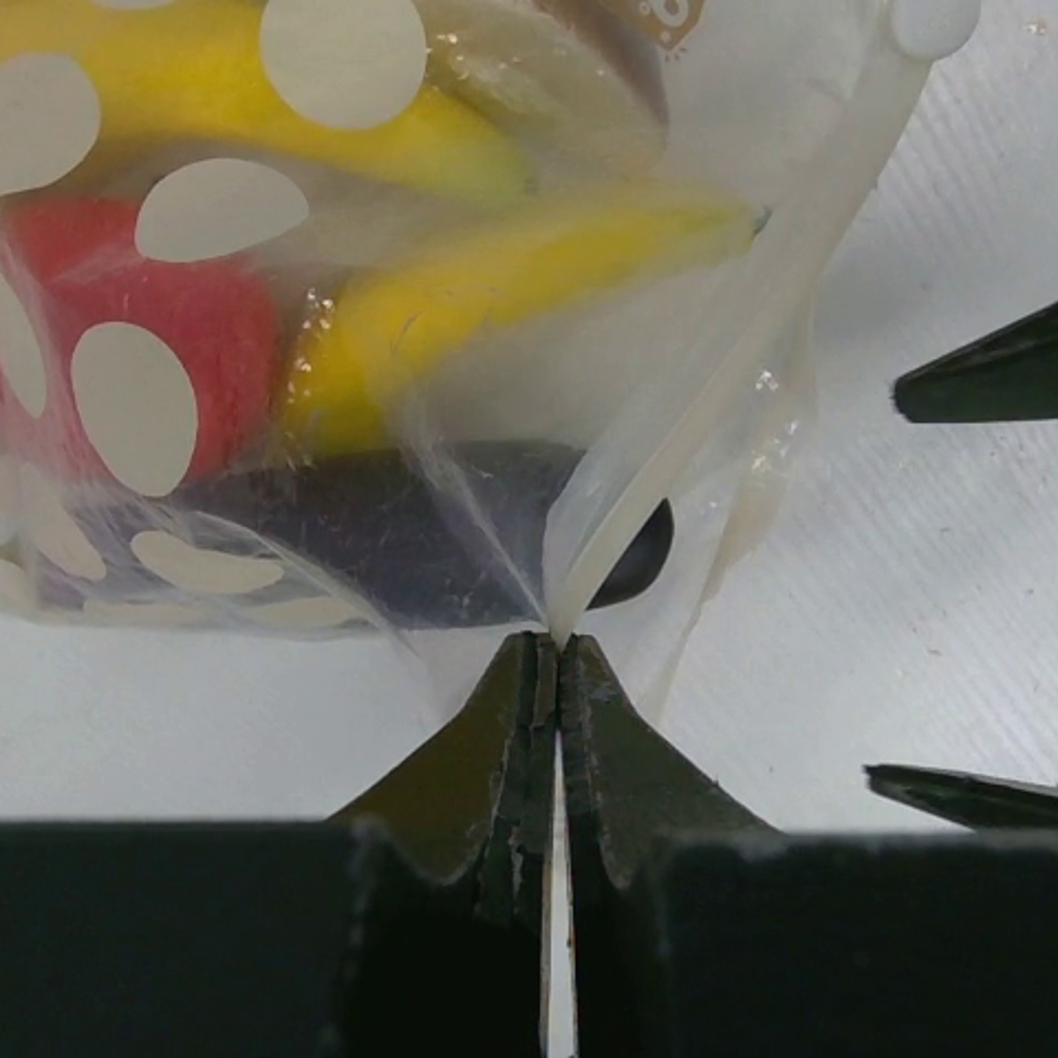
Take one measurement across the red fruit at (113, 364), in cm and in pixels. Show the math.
Actual size ≈ 6.0 cm
Edges: (93, 479), (134, 245)
Apparent size = √((134 - 93)² + (479 - 245)²) = 238 px
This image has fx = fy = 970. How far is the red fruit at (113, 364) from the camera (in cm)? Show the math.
Distance = focal length · actual size / apparent size = 970 · 6.0 / 238 = 24.5 cm
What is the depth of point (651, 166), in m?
0.256
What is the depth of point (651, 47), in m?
0.256
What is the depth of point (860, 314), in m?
0.287
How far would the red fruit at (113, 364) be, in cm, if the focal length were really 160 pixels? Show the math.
Distance = focal length · actual size / apparent size = 160 · 6.0 / 238 = 4.0 cm
